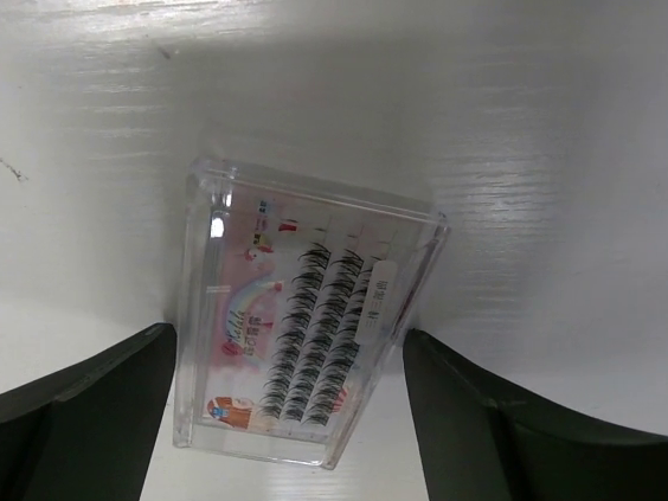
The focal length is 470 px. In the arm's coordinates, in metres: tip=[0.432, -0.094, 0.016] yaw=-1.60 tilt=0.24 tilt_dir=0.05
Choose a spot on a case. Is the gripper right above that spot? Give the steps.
Case: pixel (307, 269)
Where the gripper would land: (286, 336)
Offset right in the picture ≈ 0.007 m
Offset up in the picture ≈ 0.028 m
Picture right, in the arm's axes = (cos(yaw), sin(yaw)) = (cos(-1.60), sin(-1.60)) = (-0.029, -1.000)
Picture up, in the arm's axes = (-sin(yaw), cos(yaw)) = (1.000, -0.029)
Move = offset right × picture right + offset up × picture up = 0.007 × (-0.029, -1.000) + 0.028 × (1.000, -0.029) = (0.028, -0.008) m
Target = tip + move = (0.432, -0.094) + (0.028, -0.008) = (0.460, -0.102) m
Distance to move = √(0.028² + (-0.008)²) = 0.029 m
Lined up (within 0.02 m)? 0.029 ≥ 0.02, so no
